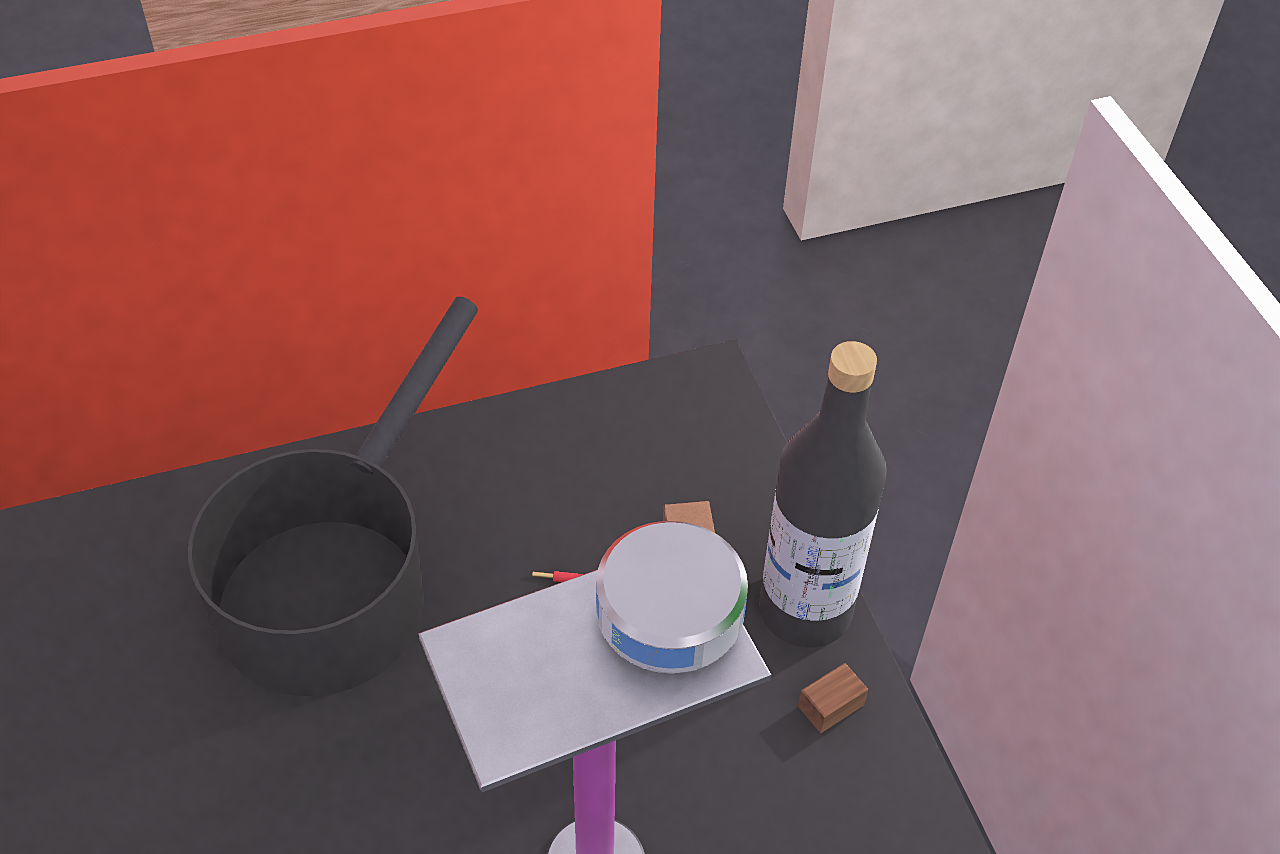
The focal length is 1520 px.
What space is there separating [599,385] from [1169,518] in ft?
1.73

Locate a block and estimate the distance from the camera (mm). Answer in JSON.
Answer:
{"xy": [832, 697], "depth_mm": 1146}

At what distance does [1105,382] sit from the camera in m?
1.42

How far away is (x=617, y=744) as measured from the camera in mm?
1147

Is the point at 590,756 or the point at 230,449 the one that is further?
the point at 230,449

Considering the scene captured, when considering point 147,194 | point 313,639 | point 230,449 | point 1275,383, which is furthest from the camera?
point 230,449

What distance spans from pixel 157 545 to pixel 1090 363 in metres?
0.86

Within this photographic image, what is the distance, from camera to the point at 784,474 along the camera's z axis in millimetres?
1075

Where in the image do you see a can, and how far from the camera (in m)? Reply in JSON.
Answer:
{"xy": [671, 596], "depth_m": 0.840}

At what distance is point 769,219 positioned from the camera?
8.881 ft

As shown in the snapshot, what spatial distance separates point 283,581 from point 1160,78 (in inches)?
78.53

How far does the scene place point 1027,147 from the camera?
2674 millimetres

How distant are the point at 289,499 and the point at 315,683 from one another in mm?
163

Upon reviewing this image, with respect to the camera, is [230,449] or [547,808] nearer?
[547,808]

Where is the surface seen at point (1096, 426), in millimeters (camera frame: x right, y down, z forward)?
(439, 0, 1460)

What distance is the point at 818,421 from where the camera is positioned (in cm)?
104.4

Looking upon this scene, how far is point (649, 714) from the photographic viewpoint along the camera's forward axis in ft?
2.73

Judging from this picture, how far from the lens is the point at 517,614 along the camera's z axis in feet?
2.86

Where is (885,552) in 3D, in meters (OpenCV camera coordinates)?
(0.365, 0.186, 2.256)
